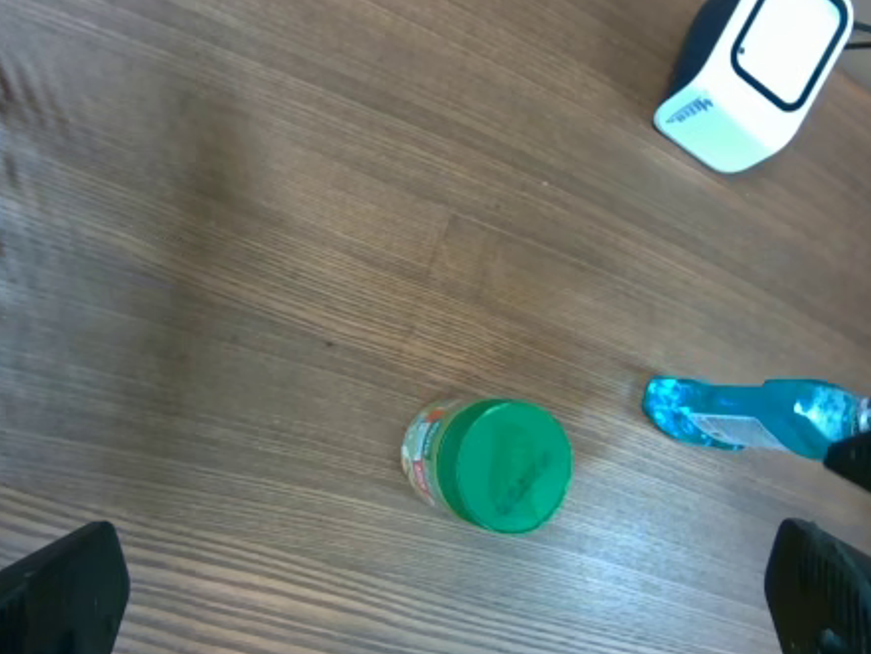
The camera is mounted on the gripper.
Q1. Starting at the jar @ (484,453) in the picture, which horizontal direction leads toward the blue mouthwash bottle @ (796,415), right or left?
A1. Right.

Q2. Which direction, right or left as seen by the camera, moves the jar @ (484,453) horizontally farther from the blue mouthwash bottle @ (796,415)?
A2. Left.

